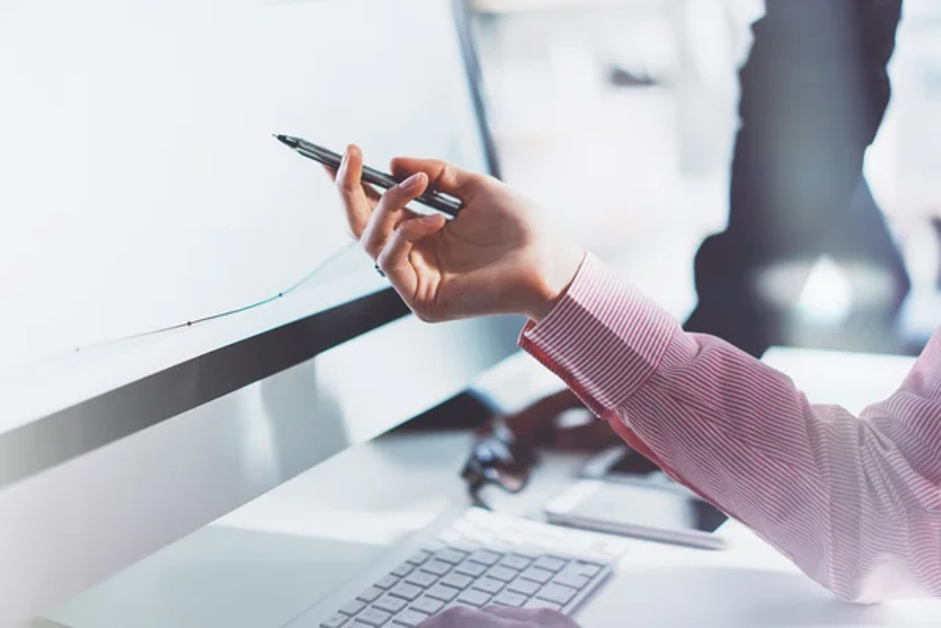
<question>What is the distance between the camera and the pen?
A. 35.5cm
B. 21.0cm
C. 102.2cm
D. 60.3cm</question>
<answer>C.</answer>
<question>How far is point <320, 445> from where the picture was taken?
A. 108.5cm
B. 74.6cm</question>
<answer>A.</answer>
<question>From point <107, 277>, how far is point <242, 211>?
A. 45.5cm
B. 23.3cm
C. 6.1cm
D. 11.9cm</question>
<answer>D.</answer>
<question>Tell me if point <242, 211> is beyond 170cm from the camera.
A. No
B. Yes</question>
<answer>A.</answer>
<question>What distance is point <107, 277> from the camera at?
A. 61.3cm
B. 134.6cm
C. 41.4cm
D. 90.8cm</question>
<answer>D.</answer>
<question>What is the distance between the camera and point <709, 537>?
A. 165.2cm
B. 238.7cm
C. 344.9cm
D. 114.3cm</question>
<answer>D.</answer>
